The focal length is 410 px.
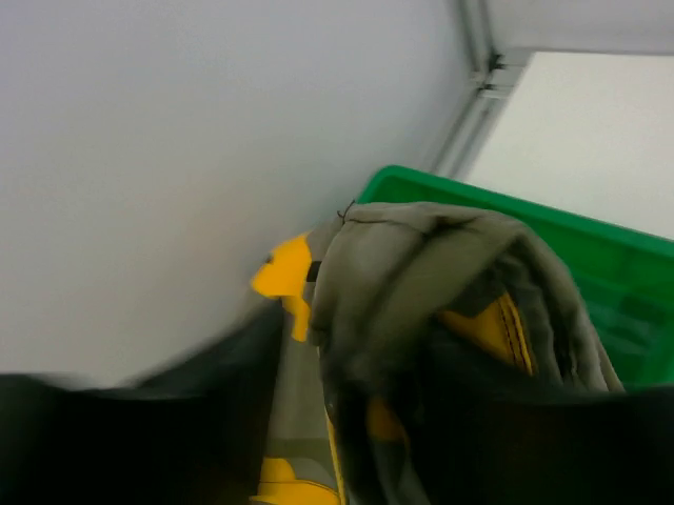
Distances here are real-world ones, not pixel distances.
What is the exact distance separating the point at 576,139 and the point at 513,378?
35.1cm

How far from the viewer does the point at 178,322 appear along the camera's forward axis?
0.29 m

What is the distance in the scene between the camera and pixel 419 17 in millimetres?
375

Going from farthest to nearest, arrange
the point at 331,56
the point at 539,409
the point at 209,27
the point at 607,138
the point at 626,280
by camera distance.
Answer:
the point at 607,138
the point at 331,56
the point at 626,280
the point at 209,27
the point at 539,409

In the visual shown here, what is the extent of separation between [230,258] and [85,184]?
0.11 meters

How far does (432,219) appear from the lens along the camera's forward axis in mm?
115

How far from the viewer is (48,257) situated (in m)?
0.21

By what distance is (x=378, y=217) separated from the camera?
0.12 metres

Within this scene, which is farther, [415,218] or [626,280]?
[626,280]

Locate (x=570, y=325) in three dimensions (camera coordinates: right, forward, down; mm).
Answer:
(59, 106, 19)

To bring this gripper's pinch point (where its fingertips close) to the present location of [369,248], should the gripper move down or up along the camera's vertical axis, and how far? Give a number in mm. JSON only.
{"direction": "up", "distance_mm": 20}

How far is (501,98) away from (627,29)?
11.6cm

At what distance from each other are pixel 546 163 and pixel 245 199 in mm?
260

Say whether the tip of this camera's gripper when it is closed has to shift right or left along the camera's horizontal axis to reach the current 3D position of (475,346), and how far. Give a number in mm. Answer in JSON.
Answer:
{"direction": "right", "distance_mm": 30}

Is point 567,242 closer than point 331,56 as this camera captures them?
Yes

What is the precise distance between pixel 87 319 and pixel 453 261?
0.733 ft

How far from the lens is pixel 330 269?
0.12m

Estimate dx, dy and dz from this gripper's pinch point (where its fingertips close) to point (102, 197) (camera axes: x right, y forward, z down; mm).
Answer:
(-133, 75, -50)

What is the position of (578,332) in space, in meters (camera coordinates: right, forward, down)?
(0.061, 0.106, 0.021)

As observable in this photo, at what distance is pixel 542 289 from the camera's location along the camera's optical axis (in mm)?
107

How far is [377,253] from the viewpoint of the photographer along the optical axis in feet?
0.38

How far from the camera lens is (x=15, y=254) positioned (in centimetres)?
20.2

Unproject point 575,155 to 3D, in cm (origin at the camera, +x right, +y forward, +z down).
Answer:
(20.1, 35.1, -8.4)

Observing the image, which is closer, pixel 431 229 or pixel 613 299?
pixel 431 229

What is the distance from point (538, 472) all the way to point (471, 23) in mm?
463

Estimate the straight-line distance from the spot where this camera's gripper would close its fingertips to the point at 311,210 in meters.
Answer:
0.21

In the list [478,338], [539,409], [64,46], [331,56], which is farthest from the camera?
[331,56]
